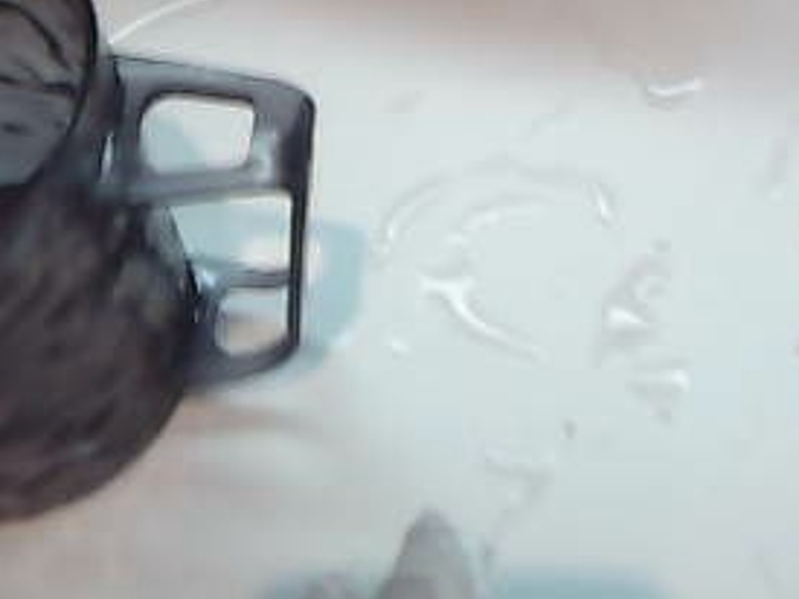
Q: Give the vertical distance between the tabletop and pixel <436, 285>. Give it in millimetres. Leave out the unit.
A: 0
